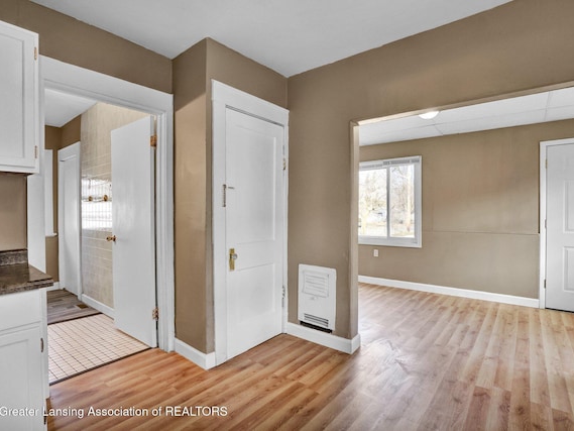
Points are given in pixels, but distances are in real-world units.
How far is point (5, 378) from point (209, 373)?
4.19ft

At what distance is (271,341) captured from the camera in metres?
2.95

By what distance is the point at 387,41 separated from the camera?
2469 millimetres

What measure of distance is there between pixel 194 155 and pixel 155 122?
1.76 ft

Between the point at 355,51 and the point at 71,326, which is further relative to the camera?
the point at 71,326

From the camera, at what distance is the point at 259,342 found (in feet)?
9.47

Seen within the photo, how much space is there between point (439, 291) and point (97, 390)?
14.4 feet

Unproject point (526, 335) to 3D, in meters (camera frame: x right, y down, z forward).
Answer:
(2.37, 1.19, 3.11)

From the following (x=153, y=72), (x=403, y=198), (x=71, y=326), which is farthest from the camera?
(x=403, y=198)

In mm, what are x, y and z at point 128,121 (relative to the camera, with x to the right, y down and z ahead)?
(-1610, -953, 3232)

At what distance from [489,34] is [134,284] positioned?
338 centimetres

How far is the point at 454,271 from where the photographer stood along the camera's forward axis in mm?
4609

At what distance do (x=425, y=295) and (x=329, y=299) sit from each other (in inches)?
95.6

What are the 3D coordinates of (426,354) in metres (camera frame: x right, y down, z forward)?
(1.19, 1.19, 2.70)

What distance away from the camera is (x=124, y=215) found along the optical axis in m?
3.04

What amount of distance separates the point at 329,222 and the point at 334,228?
0.07m

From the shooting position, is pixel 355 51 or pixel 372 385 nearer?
pixel 372 385

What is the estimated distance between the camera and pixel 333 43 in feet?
8.25

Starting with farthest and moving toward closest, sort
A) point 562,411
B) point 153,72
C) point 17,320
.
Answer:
point 153,72 > point 562,411 > point 17,320

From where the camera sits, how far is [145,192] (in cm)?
276

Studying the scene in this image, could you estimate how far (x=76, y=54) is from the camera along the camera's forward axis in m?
2.15

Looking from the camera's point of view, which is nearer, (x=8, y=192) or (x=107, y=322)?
(x=8, y=192)

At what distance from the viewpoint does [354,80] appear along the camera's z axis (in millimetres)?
2693
